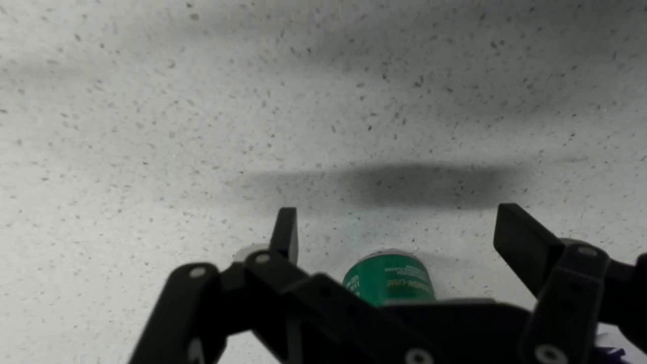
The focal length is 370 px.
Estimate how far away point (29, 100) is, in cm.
16.4
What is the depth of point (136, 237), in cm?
21.5
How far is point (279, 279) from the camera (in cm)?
10.1
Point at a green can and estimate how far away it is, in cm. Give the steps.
Pixel: (387, 278)
Opposite edges: (342, 281), (429, 275)
Size in pixels = √((429 - 342)² + (281 - 275)²) = 87 px
Real size ≈ 5.3 cm
Distance = focal length · real size / size in pixels = 370 · 5.3 / 87 = 22.5 cm
